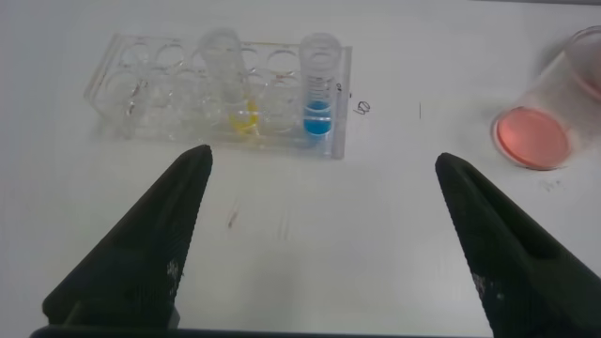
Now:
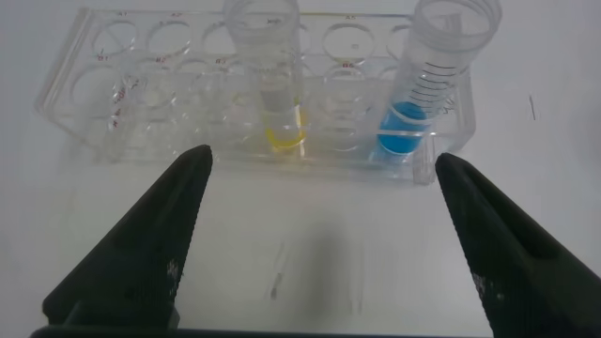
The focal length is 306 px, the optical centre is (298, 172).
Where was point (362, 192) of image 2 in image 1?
[293, 161]
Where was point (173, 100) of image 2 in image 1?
[170, 95]
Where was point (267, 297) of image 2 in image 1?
[223, 223]
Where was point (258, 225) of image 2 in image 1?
[222, 180]
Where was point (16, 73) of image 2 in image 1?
[62, 75]
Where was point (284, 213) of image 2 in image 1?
[240, 173]
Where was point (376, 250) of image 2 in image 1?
[297, 197]
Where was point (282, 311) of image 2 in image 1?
[232, 232]
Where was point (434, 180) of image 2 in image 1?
[344, 156]
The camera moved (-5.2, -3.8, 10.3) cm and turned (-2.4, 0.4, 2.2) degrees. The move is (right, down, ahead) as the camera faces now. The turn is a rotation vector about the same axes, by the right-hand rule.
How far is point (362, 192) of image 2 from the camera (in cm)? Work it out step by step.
In image 1: (293, 161)
Lens distortion: small
Without the rotation = (293, 161) rotated by (2.4, -0.4, -2.2) degrees = (290, 148)
Shift in x = 290 - 362 = -72 px
Pixels from centre = 290 - 298 = -8 px
Depth = (focal length × move right - pixels from centre × move ahead) / shift = (306 × (-5.2) - (-8) × 10.3) / (-72) = (-1591.2 - (-82.4)) / (-72) = -1508.8 / (-72) = 21.0 cm
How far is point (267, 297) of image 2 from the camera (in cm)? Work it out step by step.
In image 1: (223, 223)
Lens distortion: small
Without the rotation = (223, 223) rotated by (2.4, -0.4, -2.2) degrees = (223, 213)
Shift in y = 213 - 297 = -84 px
Pixels from centre = 213 - 172 = 41 px
Depth = (focal length × move down - pixels from centre × move ahead) / shift = (306 × (-3.8) - 41 × 10.3) / (-84) = (-1162.8 - 422.3) / (-84) = -1585.1 / (-84) = 18.9 cm
